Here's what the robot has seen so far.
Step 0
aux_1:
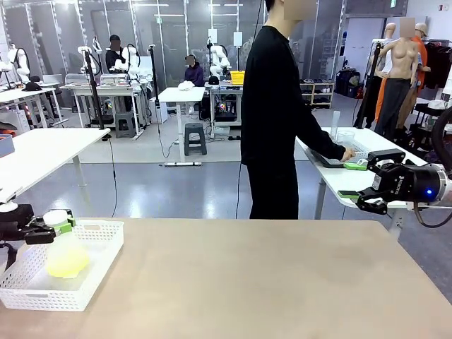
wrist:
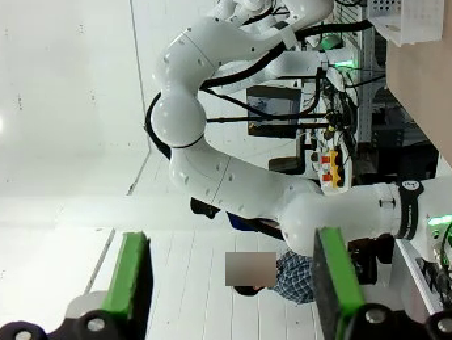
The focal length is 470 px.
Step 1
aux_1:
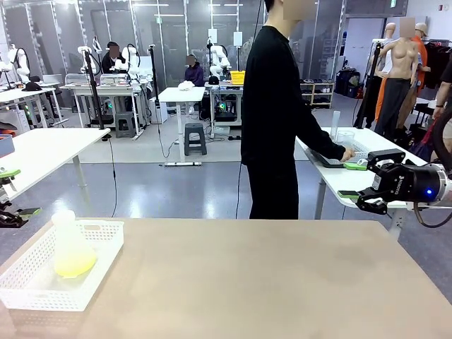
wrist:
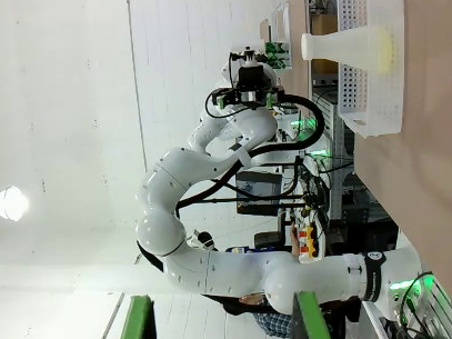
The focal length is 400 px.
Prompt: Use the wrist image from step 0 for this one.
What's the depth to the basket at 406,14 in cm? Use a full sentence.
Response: Seen from the camera, the basket at 406,14 lies at a depth of 66 centimeters.

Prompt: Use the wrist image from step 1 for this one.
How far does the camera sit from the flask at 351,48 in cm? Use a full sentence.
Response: The depth at the flask at 351,48 is 74 centimeters.

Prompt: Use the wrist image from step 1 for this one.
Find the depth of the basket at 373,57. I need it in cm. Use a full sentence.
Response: The range from the camera to the basket at 373,57 is 66 centimeters.

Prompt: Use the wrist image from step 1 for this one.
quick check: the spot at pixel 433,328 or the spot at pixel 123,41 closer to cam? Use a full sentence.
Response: Of the spot at pixel 433,328 and the spot at pixel 123,41, the camera is closer to the spot at pixel 433,328.

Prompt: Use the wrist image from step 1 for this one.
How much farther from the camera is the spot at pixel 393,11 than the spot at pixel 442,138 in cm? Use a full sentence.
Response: Compared with the spot at pixel 442,138, the spot at pixel 393,11 is farther from the lens by 9 centimeters.

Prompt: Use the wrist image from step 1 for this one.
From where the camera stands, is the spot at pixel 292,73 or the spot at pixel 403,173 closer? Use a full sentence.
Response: Looking at the spot at pixel 292,73 and the spot at pixel 403,173, the camera sits closer to the spot at pixel 403,173.

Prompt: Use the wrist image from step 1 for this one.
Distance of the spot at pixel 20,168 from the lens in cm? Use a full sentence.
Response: From the lens, the spot at pixel 20,168 is about 437 centimeters away.

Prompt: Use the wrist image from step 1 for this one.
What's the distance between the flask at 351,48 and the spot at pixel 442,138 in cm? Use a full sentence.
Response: The flask at 351,48 and the spot at pixel 442,138 sit about 28 centimeters from each other.

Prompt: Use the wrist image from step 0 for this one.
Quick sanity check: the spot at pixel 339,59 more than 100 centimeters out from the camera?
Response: yes

